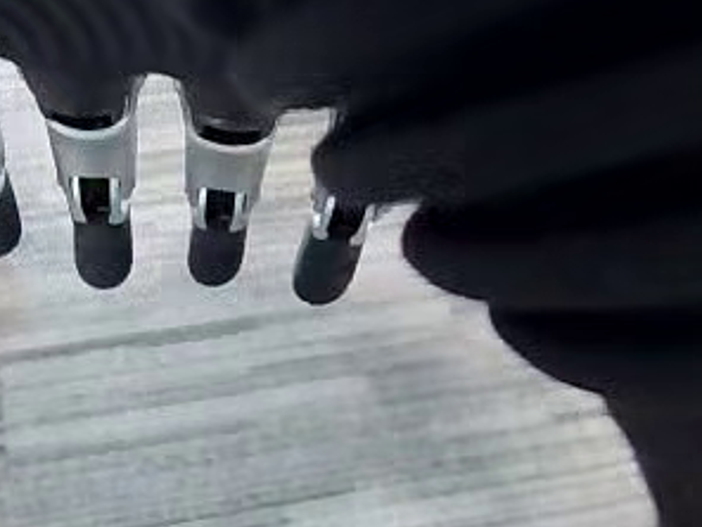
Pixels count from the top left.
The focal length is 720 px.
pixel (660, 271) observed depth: 0.090 metres.
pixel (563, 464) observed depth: 0.620 metres.
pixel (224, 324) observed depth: 0.648 metres.
